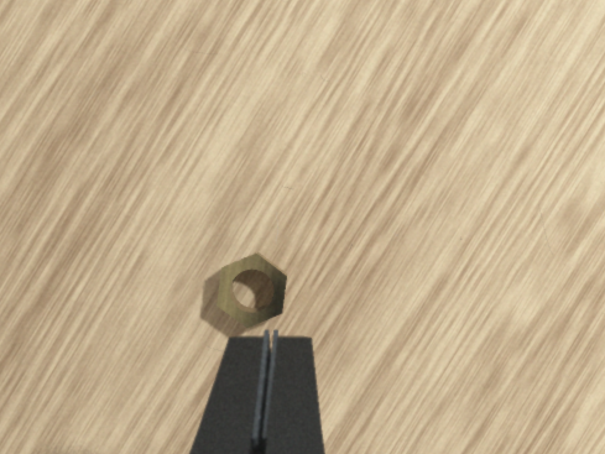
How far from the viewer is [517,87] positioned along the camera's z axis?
20.0 cm

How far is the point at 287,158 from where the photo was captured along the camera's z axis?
0.20m

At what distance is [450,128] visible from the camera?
20.0 centimetres

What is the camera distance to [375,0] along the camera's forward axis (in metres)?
0.20

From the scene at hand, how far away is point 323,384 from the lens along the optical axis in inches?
7.86

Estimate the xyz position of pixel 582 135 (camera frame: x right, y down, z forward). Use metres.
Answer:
(0.089, -0.029, 0.201)

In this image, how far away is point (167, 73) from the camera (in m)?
0.20

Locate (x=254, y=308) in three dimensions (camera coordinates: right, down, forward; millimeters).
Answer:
(-15, 25, 197)

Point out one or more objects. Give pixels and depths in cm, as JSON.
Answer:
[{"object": "nut", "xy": [243, 311], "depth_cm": 18.9}]

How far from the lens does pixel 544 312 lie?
0.20 m

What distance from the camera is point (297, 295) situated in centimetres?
19.9
